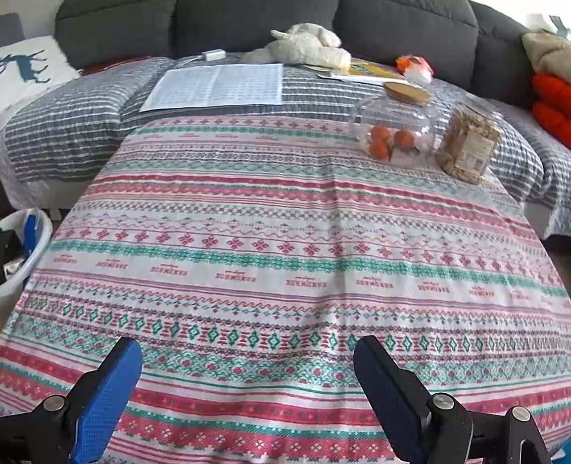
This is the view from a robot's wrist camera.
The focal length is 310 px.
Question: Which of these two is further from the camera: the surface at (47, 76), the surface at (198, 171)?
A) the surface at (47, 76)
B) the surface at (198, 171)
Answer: A) the surface at (47, 76)

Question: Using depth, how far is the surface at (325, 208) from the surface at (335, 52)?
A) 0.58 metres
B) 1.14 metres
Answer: A) 0.58 metres

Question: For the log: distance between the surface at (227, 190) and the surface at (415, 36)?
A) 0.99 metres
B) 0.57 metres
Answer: A) 0.99 metres

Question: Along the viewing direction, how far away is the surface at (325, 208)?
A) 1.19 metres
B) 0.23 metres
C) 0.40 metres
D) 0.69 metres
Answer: C) 0.40 metres

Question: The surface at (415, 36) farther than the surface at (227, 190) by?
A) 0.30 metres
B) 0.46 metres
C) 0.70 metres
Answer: B) 0.46 metres

